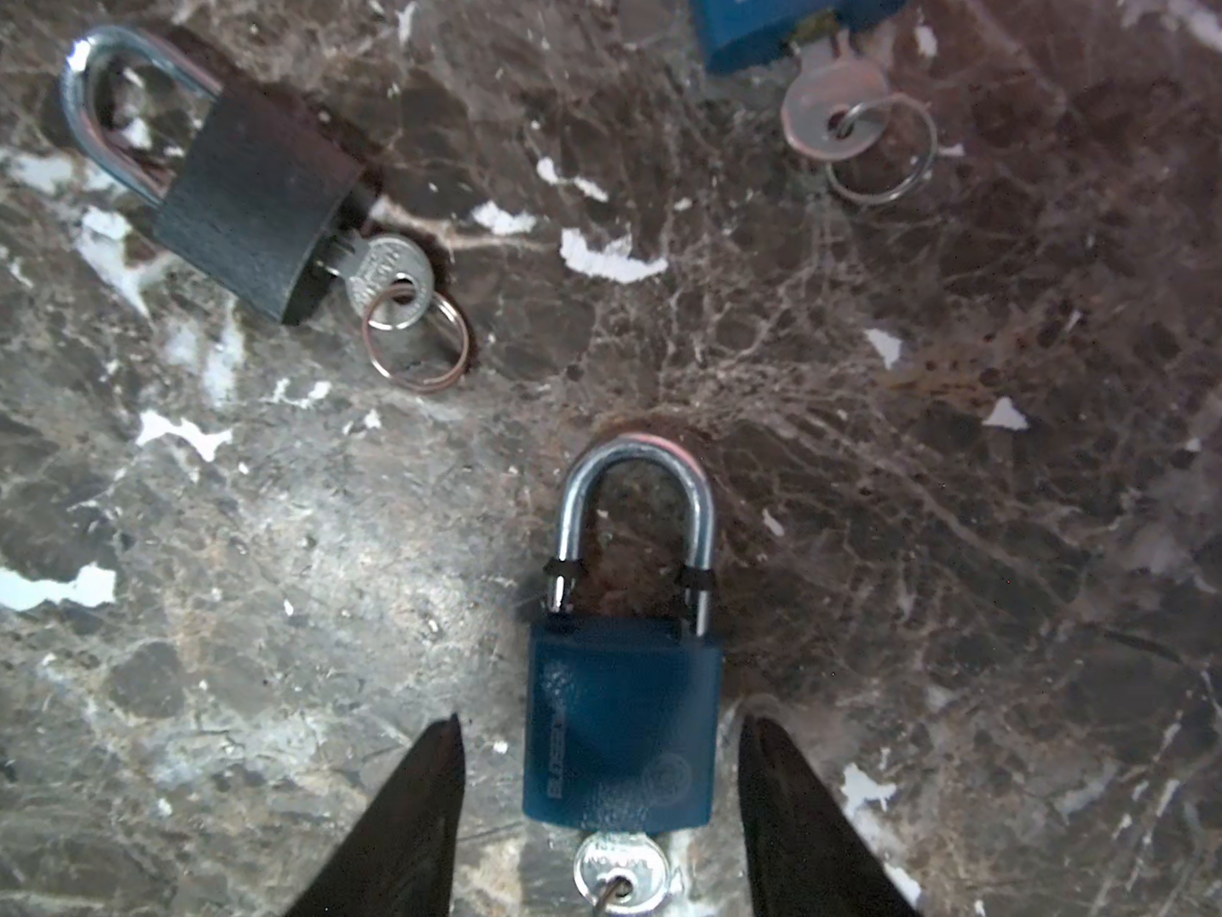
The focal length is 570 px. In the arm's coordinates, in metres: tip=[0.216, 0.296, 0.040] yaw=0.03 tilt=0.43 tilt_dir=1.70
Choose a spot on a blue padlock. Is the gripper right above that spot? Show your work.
Blue padlock: pixel (621, 709)
Spot straight below the gripper: (593, 711)
Error right in the picture ≈ 0.005 m
Error up in the picture ≈ 0.000 m
Picture right, in the arm's axes = (cos(yaw), sin(yaw)) = (cos(0.03), sin(0.03)) = (1.000, 0.030)
Picture up, in the arm's axes = (-sin(yaw), cos(yaw)) = (-0.030, 1.000)
Move = error right × picture right + error up × picture up = 0.005 × (1.000, 0.030) + 0.000 × (-0.030, 1.000) = (0.005, 0.000) m
New position = tip + move = (0.216, 0.296) + (0.005, 0.000) = (0.221, 0.296) m
Length of the move = √(0.005² + 0.000²) = 0.005 m
Lined up (within 0.02 m)? 0.005 < 0.02, so yes
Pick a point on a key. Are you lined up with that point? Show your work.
Key: pixel (621, 868)
Spot straight below the gripper: (593, 711)
Error right in the picture ≈ 0.006 m
Error up in the picture ≈ -0.037 m
Picture right, in the arm's axes = (cos(yaw), sin(yaw)) = (cos(0.03), sin(0.03)) = (1.000, 0.030)
Picture up, in the arm's axes = (-sin(yaw), cos(yaw)) = (-0.030, 1.000)
Move = error right × picture right + error up × picture up = 0.006 × (1.000, 0.030) + (-0.037) × (-0.030, 1.000) = (0.007, -0.037) m
New position = tip + move = (0.216, 0.296) + (0.007, -0.037) = (0.223, 0.259) m
Length of the move = √(0.007² + (-0.037)²) = 0.038 m
Lined up (within 0.02 m)? 0.038 ≥ 0.02, so no
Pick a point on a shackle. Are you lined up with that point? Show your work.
Shackle: pixel (638, 446)
Spot straight below the gripper: (593, 711)
Error right in the picture ≈ 0.009 m
Error up in the picture ≈ 0.046 m
Picture right, in the arm's axes = (cos(yaw), sin(yaw)) = (cos(0.03), sin(0.03)) = (1.000, 0.030)
Picture up, in the arm's axes = (-sin(yaw), cos(yaw)) = (-0.030, 1.000)
Move = error right × picture right + error up × picture up = 0.009 × (1.000, 0.030) + 0.046 × (-0.030, 1.000) = (0.008, 0.046) m
New position = tip + move = (0.216, 0.296) + (0.008, 0.046) = (0.224, 0.342) m
Length of the move = √(0.008² + 0.046²) = 0.047 m
Lined up (within 0.02 m)? 0.047 ≥ 0.02, so no
